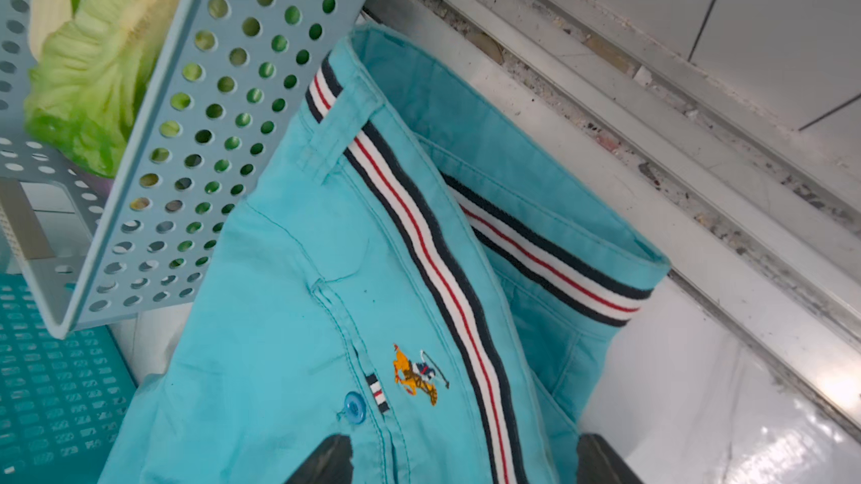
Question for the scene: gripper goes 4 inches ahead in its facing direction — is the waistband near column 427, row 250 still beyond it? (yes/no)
no

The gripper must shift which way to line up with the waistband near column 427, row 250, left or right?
left

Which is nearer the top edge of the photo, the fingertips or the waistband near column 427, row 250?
the waistband near column 427, row 250

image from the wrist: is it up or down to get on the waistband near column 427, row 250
up

